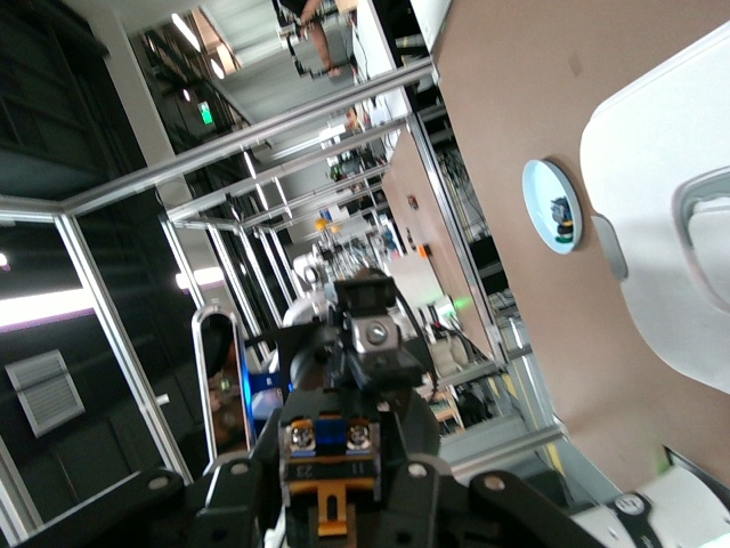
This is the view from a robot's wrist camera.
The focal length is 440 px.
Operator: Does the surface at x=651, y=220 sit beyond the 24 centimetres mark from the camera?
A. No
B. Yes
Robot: B
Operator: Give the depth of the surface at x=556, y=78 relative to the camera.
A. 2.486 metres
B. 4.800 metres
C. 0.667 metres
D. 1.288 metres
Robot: C
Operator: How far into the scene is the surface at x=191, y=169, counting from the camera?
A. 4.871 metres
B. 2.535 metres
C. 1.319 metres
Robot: C
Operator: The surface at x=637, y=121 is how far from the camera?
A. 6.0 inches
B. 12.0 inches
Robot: B
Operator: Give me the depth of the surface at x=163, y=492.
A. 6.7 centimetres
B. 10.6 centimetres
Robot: B
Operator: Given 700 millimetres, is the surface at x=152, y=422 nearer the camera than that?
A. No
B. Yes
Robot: A
